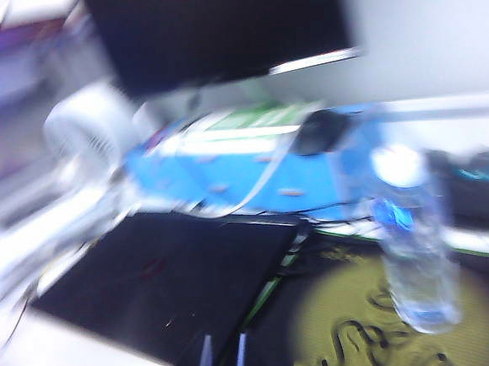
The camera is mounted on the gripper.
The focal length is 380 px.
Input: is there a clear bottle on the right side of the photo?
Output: yes, there's a clear bottle on the right.
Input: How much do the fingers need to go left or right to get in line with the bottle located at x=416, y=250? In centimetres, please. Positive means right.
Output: 13.9
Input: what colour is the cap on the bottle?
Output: white
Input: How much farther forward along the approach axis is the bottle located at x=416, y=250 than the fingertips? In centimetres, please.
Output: 19.3
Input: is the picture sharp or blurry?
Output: blurry, especially in the background
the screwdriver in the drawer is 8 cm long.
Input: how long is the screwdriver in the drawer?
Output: 8 cm
